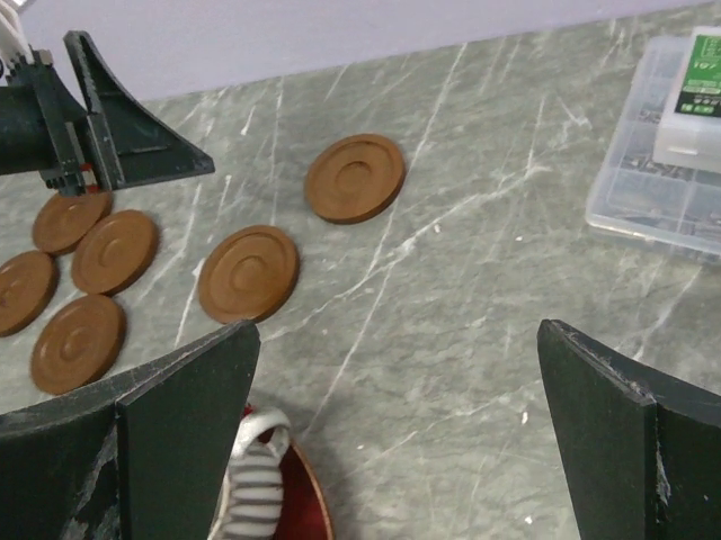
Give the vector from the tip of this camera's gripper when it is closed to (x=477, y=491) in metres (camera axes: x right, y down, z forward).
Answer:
(0.071, 0.139, 0.190)

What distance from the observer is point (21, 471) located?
2.63 inches

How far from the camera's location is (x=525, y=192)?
1.427ft

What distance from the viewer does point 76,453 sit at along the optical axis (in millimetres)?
76

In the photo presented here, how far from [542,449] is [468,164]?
10.70 inches

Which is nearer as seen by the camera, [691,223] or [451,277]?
[691,223]

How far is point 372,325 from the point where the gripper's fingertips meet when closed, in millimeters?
285

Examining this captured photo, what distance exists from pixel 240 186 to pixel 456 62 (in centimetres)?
28.6

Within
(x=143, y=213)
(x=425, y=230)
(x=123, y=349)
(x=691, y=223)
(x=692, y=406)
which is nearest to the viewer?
(x=692, y=406)

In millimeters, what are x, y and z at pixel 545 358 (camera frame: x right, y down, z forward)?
(54, 26, 137)

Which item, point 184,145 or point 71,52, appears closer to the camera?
point 71,52

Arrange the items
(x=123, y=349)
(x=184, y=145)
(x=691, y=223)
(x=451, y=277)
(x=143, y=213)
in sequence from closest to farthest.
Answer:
(x=691, y=223), (x=184, y=145), (x=451, y=277), (x=123, y=349), (x=143, y=213)

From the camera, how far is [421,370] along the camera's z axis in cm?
39.6

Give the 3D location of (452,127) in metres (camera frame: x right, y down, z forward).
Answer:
(0.097, -0.150, 0.505)

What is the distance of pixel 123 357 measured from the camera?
0.523m

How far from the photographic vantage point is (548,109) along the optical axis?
46.9cm

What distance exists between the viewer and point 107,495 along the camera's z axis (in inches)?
3.30

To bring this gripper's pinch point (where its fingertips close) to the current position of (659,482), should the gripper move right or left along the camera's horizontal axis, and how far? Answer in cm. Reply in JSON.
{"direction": "right", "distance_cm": 3.5}

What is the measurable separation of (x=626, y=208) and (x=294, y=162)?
360 mm

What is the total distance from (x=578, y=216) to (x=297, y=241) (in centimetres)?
27.3

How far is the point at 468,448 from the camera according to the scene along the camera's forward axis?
354mm

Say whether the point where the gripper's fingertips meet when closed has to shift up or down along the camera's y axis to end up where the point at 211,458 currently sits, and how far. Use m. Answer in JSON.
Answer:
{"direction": "down", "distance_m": 0.027}

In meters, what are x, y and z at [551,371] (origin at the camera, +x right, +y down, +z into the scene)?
(0.053, 0.028, 0.131)

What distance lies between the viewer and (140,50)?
66.6cm

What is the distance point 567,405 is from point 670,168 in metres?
0.313

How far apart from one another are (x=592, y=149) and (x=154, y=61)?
1.872ft
